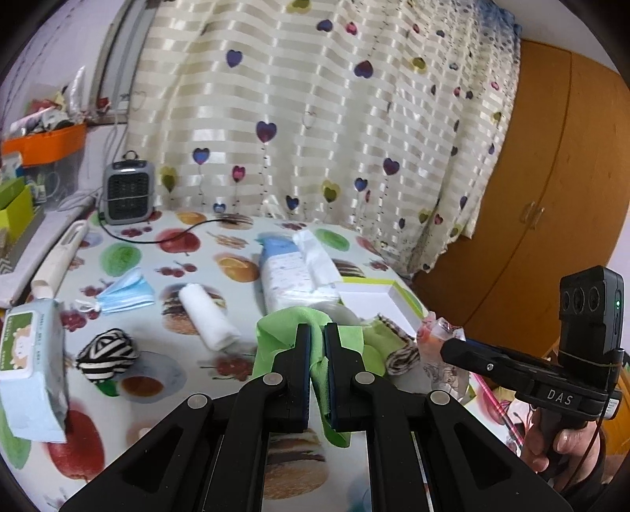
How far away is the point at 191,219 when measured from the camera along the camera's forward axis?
488mm

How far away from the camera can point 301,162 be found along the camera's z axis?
658 mm

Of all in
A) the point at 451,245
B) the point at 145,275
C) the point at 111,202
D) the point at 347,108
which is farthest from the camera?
the point at 451,245

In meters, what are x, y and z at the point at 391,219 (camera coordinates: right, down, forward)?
(0.306, -0.193, 0.920)

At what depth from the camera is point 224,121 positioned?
50.7 centimetres

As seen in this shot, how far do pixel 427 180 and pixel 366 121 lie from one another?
0.396 meters

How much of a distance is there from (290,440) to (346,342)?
0.149 meters

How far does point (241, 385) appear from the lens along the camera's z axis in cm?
23.5

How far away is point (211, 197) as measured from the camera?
0.599 meters

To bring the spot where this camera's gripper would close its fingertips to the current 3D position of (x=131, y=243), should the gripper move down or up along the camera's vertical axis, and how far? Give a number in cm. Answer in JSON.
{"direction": "up", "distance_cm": 8.0}

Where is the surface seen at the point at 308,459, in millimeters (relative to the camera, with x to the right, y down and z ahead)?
(-6, 190, 185)

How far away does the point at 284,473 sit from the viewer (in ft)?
0.546

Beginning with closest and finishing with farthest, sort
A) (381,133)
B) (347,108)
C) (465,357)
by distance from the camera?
(465,357) → (347,108) → (381,133)

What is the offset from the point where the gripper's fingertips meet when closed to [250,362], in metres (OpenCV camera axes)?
(-0.076, 0.077, 0.134)

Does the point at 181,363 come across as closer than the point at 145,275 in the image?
Yes

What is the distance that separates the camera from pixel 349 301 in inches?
16.51

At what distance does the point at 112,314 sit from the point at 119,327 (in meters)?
0.026

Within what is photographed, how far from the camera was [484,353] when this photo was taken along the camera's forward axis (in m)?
0.123

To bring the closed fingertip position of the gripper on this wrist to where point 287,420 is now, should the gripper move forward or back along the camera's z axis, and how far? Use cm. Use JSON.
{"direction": "back", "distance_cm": 6.6}

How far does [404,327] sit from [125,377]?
0.427 meters

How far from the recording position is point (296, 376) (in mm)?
82

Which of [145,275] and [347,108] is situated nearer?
[145,275]

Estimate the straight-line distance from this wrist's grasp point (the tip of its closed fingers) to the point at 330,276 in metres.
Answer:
0.188

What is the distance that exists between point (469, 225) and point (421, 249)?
26.0cm

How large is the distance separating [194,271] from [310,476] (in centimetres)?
33.2

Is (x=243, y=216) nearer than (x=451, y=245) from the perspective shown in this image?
Yes

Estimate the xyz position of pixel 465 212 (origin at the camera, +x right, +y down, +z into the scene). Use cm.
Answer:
(66.4, -24.2, 89.7)
